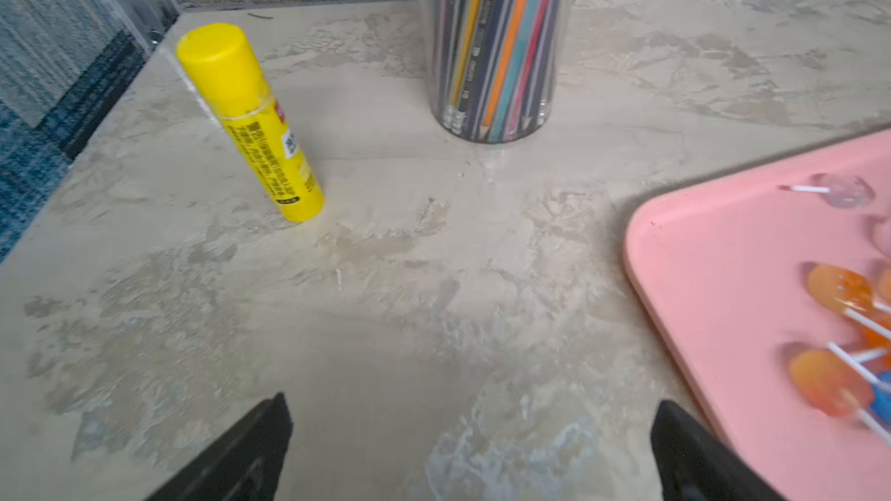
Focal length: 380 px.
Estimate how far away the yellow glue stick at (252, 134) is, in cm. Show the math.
Actual size ~ 9.5 cm
Opposite edges: (200, 27), (296, 222)
Size in pixels = sqrt((296 - 200)**2 + (222 - 27)**2) = 217 px
Distance from the camera = focal length * actual size / size in pixels = 380 * 9.5 / 217 = 16.6 cm
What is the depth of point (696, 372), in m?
0.148
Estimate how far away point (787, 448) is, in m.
0.138
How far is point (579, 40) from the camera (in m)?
0.302
